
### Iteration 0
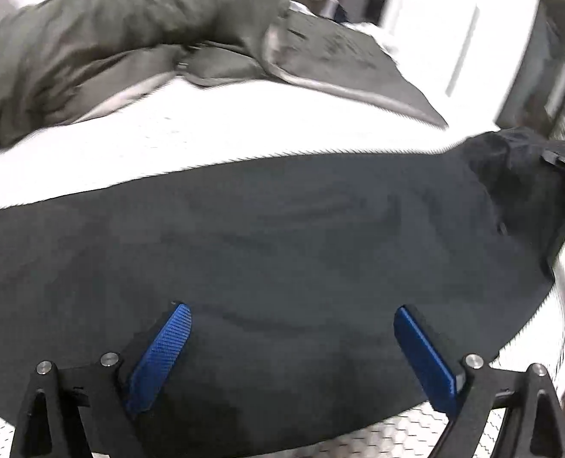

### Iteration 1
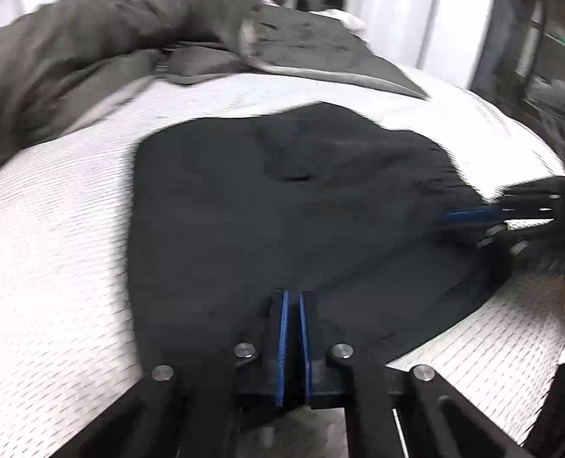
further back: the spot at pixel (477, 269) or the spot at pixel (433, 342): the spot at pixel (477, 269)
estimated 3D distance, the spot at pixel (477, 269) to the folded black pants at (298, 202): 15 centimetres
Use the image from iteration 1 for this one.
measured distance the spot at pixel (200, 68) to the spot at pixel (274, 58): 20 centimetres
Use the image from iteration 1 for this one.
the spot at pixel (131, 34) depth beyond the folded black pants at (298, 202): 23 centimetres
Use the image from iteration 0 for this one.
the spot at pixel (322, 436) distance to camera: 13 centimetres
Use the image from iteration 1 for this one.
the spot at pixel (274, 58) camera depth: 58 centimetres
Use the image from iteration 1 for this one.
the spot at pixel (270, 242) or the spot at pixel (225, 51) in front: the spot at pixel (270, 242)
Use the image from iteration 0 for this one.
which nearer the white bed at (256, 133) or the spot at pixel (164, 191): the spot at pixel (164, 191)
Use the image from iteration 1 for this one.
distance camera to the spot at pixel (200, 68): 51 centimetres
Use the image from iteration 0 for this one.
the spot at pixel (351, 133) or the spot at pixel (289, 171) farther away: the spot at pixel (351, 133)
